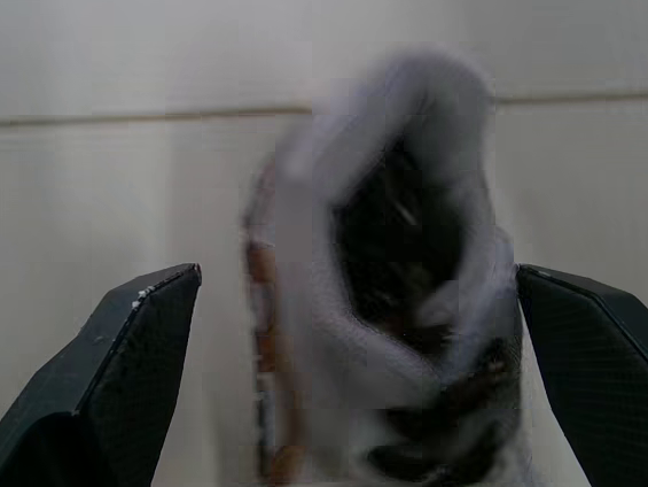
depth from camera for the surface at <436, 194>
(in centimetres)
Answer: 9.9 cm
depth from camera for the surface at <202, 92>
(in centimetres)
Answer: 14.1 cm
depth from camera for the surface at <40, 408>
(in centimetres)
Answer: 5.6 cm
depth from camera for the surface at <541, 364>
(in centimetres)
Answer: 8.8 cm
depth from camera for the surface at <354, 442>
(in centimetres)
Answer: 8.2 cm
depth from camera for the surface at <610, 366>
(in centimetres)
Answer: 7.0 cm
